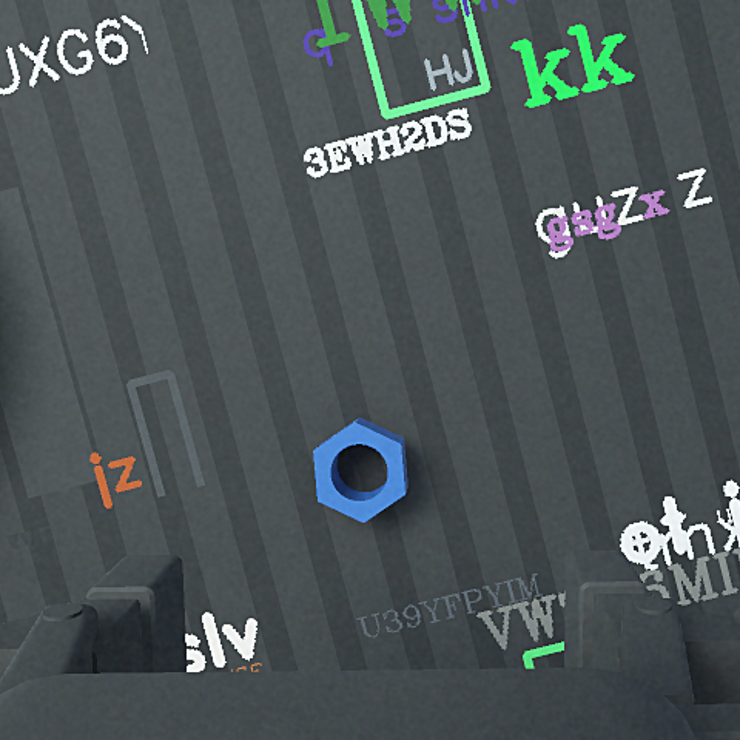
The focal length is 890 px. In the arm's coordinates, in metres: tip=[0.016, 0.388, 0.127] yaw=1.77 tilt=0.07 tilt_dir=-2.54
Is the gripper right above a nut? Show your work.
Nut: at (343, 492)
Where the gripper would land: (404, 516)
Error right in the image: about -0.013 m
Error up in the image: about 0.008 m
Image right, in the arm's axes = (cos(yaw), sin(yaw)) = (cos(1.77), sin(1.77)) = (-0.198, 0.980)
Image up, in the arm's axes = (-sin(yaw), cos(yaw)) = (-0.980, -0.198)
Move = error right * image right + error up * image up = -0.013 * (-0.198, 0.980) + 0.008 * (-0.980, -0.198) = (-0.005, -0.014) m
New position = tip + move = (0.016, 0.388) + (-0.005, -0.014) = (0.011, 0.374) m
Length of the move = sqrt((-0.005)^2 + (-0.014)^2) = 0.015 m
Lined up (within 0.02 m)? 0.015 < 0.02, so yes
